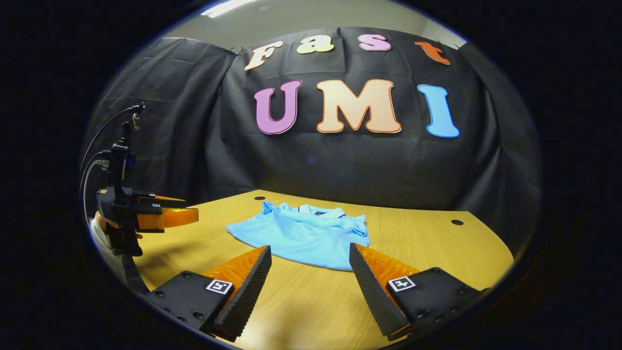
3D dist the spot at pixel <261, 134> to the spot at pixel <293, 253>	27 inches.
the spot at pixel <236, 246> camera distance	12 inches.
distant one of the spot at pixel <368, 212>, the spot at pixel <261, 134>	The spot at pixel <261, 134>.
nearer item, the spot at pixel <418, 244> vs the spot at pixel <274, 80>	The spot at pixel <418, 244>.
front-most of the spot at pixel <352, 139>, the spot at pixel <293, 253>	The spot at pixel <293, 253>.
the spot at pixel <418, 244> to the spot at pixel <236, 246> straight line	18 inches.
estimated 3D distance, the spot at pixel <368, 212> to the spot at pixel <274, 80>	35 inches.
